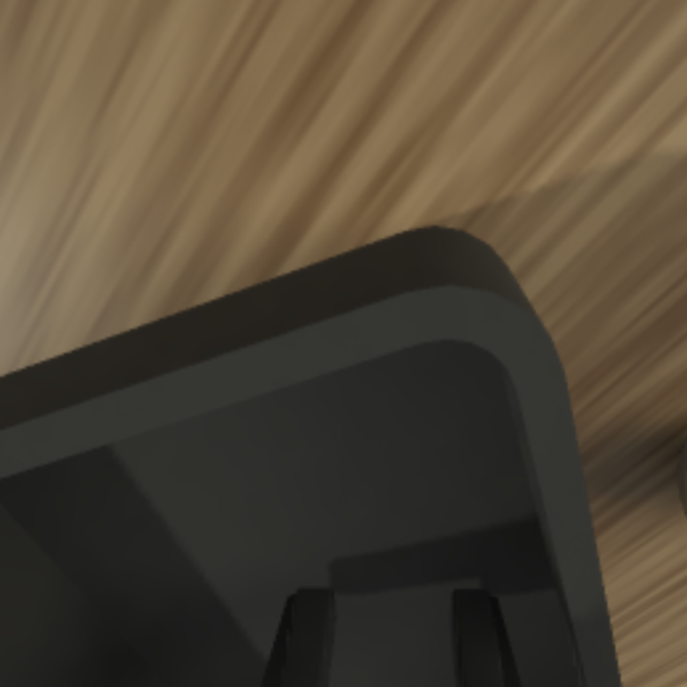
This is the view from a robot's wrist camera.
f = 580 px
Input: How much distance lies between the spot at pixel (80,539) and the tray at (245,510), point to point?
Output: 3.4 centimetres
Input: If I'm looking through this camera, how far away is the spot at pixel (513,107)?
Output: 8.5 centimetres
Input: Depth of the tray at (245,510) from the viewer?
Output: 10.8 centimetres
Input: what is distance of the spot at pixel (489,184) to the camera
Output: 8.8 centimetres
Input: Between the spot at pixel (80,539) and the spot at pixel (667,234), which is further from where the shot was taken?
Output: the spot at pixel (80,539)
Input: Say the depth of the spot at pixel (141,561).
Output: 11.4 centimetres
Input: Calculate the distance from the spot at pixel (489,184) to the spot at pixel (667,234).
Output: 2.8 centimetres
